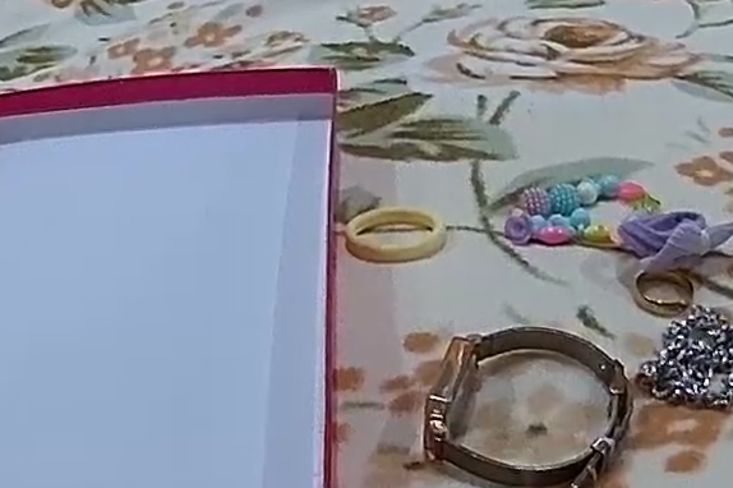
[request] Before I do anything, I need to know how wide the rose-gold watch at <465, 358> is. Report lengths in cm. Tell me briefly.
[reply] About 6.1 centimetres.
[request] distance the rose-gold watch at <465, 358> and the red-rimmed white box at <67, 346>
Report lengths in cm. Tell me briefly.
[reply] My estimate is 14.4 centimetres.
